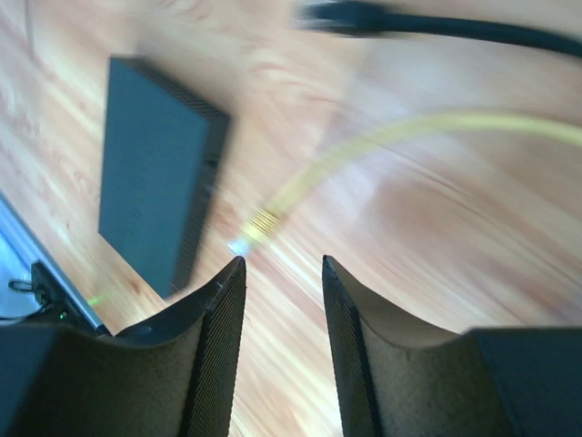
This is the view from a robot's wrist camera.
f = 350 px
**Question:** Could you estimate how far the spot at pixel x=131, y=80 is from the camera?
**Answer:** 23.8 cm

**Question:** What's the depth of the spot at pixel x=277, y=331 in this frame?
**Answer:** 26.1 cm

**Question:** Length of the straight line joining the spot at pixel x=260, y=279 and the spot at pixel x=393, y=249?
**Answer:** 10.5 cm

